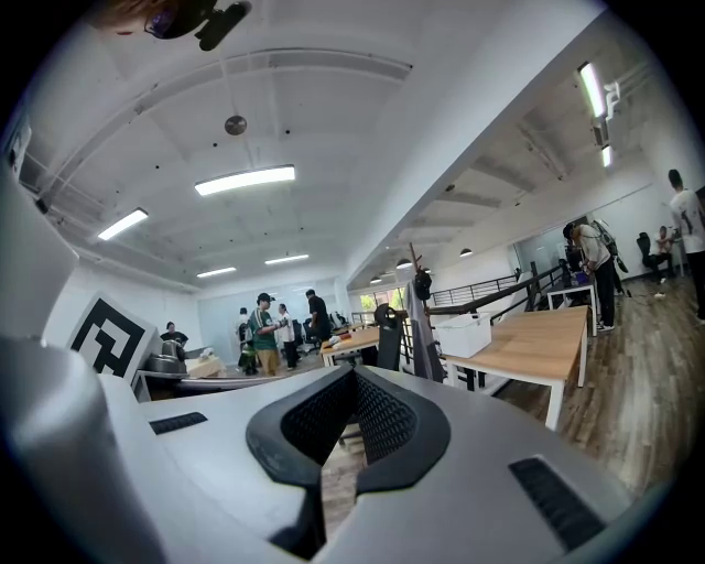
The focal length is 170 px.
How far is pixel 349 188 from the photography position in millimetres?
3260

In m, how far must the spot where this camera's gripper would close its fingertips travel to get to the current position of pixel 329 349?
1.940

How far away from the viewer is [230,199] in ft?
8.452

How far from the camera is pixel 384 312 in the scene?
1.145 metres

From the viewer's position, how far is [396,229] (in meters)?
2.158

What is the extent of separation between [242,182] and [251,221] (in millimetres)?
2472

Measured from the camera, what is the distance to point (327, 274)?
5349 mm

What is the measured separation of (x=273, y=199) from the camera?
3.014m

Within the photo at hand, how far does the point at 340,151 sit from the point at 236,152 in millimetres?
1566

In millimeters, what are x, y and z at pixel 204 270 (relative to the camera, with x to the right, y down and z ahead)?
(-4878, -446, 4249)

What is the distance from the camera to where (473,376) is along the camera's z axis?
121.8 cm

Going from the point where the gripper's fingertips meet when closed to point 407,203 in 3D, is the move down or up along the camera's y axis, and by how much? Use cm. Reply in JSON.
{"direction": "up", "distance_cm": 96.9}

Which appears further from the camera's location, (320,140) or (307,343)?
(307,343)

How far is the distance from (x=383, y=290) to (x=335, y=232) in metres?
3.303

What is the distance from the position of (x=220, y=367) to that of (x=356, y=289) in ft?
17.377

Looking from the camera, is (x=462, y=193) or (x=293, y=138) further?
(x=462, y=193)

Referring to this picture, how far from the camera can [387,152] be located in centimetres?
181.5

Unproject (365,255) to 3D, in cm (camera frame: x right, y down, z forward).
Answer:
(21.4, -60.9, 340.3)

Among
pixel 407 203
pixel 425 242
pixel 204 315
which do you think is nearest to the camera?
pixel 407 203

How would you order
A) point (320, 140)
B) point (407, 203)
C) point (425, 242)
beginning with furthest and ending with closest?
point (425, 242) > point (320, 140) > point (407, 203)

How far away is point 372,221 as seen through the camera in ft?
8.929

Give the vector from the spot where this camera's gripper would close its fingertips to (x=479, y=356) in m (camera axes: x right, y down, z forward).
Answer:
(0.740, 0.372, 0.683)

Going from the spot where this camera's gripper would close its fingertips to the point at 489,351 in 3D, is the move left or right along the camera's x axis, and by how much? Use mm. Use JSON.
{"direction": "right", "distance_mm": 816}

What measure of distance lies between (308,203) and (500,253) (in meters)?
6.082

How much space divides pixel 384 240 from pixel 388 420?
8.642ft

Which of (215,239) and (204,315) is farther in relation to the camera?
(204,315)

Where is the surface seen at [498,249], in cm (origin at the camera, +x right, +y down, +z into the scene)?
(485.3, -117.4, 449.0)
